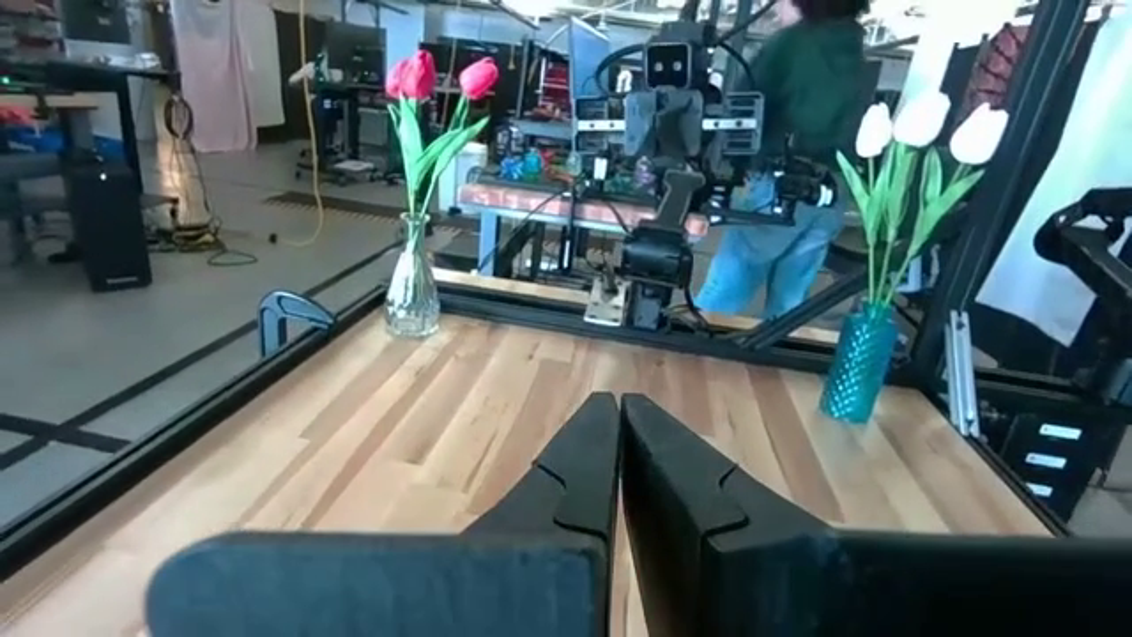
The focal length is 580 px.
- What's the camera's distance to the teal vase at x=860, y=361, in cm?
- 61.4 centimeters.
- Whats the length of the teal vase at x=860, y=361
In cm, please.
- 13.5 centimeters.
